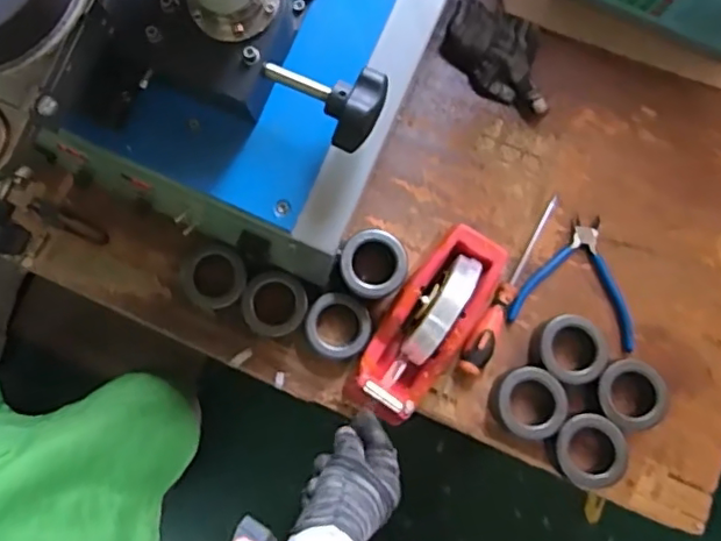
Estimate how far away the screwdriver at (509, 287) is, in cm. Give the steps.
Edges: (558, 201), (464, 377)
True span across the line of sight ~ 21.3 cm
Span in pixels = sqrt((558 - 464)**2 + (377 - 201)**2) = 200 px
Focal length ~ 650 px
Depth = focal length * true span / span in pixels = 650 * 21.3 / 200 = 69.2 cm
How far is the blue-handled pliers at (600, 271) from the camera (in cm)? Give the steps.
Edges: (576, 225), (628, 355)
True span across the line of sight ~ 15.4 cm
Span in pixels = sqrt((628 - 576)**2 + (355 - 225)**2) = 140 px
Depth = focal length * true span / span in pixels = 650 * 15.4 / 140 = 71.5 cm
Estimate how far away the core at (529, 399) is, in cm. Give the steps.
Edges: (489, 404), (569, 404)
True span across the line of sight ~ 8.2 cm
Span in pixels = 569 - 489 = 80 px
Depth = focal length * true span / span in pixels = 650 * 8.2 / 80 = 66.6 cm
